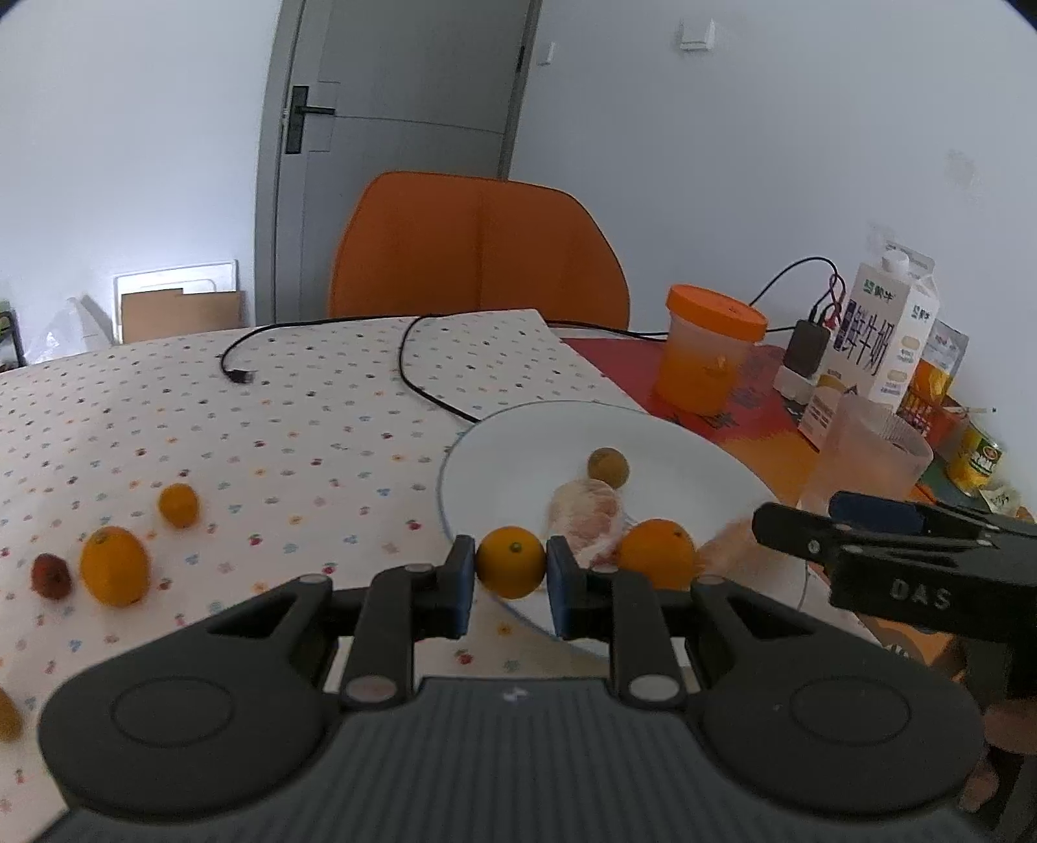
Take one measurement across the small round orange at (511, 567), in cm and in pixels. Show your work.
Physical size ~ 2.2 cm
Opposite edges: (511, 526), (511, 599)
Size in the image = 599 - 526 = 73 px
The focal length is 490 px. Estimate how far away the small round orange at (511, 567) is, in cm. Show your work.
Depth = focal length * physical size / size in the image = 490 * 2.2 / 73 = 14.8 cm
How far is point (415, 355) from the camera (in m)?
0.440
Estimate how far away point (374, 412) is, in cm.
34.6
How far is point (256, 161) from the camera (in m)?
1.199
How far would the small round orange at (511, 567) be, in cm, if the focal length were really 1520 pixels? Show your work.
Depth = focal length * physical size / size in the image = 1520 * 2.2 / 73 = 45.8 cm
